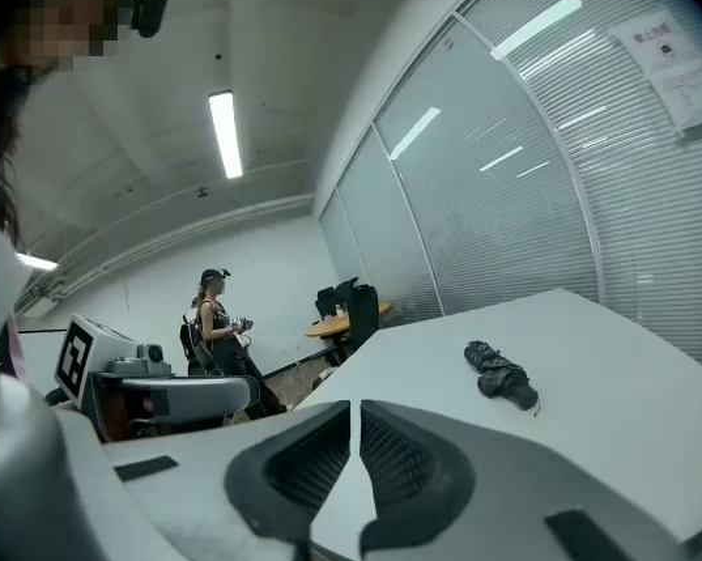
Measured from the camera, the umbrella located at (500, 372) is 0.30 meters away.
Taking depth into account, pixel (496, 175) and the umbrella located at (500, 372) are 1.01 meters apart.
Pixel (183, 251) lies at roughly 2.52 meters from the camera.
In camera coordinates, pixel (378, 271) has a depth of 2.10 meters.
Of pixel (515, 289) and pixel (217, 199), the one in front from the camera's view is pixel (515, 289).
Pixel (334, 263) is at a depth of 3.14 meters.
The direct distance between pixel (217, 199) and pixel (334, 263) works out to 2.01 meters.
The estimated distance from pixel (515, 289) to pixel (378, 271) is 1.36 meters.
